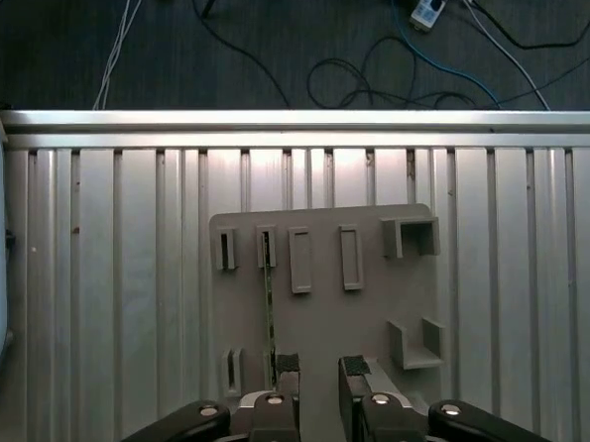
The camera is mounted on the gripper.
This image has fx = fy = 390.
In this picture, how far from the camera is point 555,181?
Depth: 38.4 cm.
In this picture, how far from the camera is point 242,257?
Depth: 36.1 cm.
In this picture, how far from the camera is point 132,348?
Depth: 36.1 cm.
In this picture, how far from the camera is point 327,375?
Depth: 36.1 cm.
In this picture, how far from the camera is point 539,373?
Depth: 37.5 cm.
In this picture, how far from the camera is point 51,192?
Depth: 36.6 cm.
